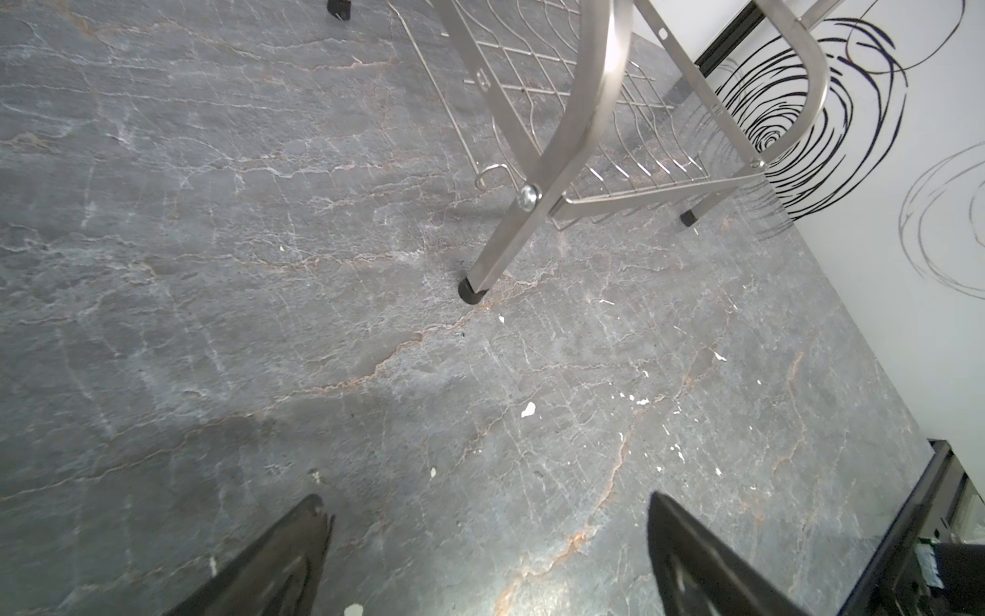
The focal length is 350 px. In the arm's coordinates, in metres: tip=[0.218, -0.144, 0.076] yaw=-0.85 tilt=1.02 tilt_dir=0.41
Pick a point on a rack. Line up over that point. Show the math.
Rack: at (599, 75)
Going straight down, the gripper lands at: (411, 509)
Error right in the picture ≈ 0.013 m
Error up in the picture ≈ 0.115 m
Picture right, in the arm's axes = (cos(yaw), sin(yaw)) = (cos(-0.85), sin(-0.85)) = (0.660, -0.751)
Picture up, in the arm's axes = (-sin(yaw), cos(yaw)) = (0.751, 0.660)
Move = error right × picture right + error up × picture up = 0.013 × (0.660, -0.751) + 0.115 × (0.751, 0.660) = (0.095, 0.066) m
Target = tip + move = (0.218, -0.144) + (0.095, 0.066) = (0.313, -0.078) m
Length of the move = √(0.095² + 0.066²) = 0.116 m
Lined up to begin with (within 0.02 m)? 0.116 ≥ 0.02, so no
